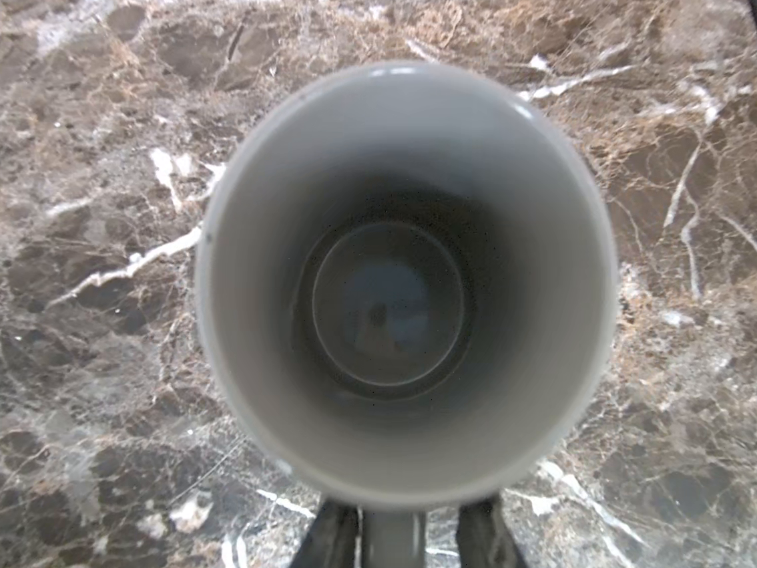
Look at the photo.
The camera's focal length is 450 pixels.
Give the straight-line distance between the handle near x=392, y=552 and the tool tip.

Measured at the fingertips, my distance to the handle near x=392, y=552 is 0.009 metres.

